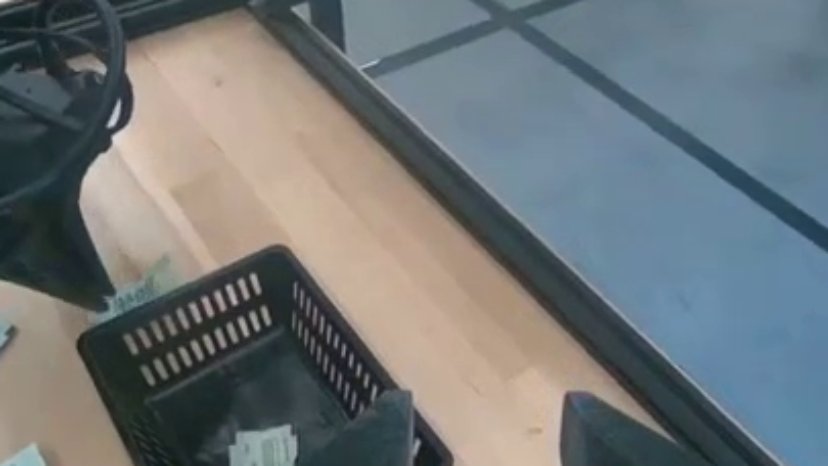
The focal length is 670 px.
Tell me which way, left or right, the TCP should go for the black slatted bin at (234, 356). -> Left.
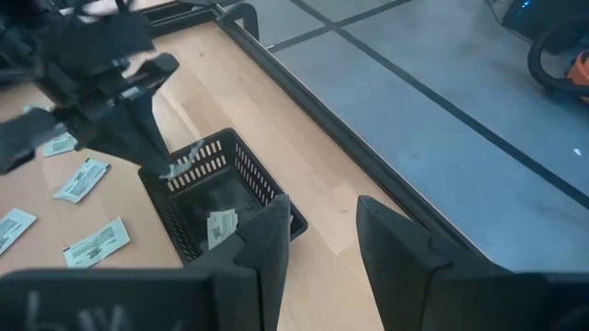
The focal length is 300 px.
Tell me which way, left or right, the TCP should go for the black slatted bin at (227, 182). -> Left.
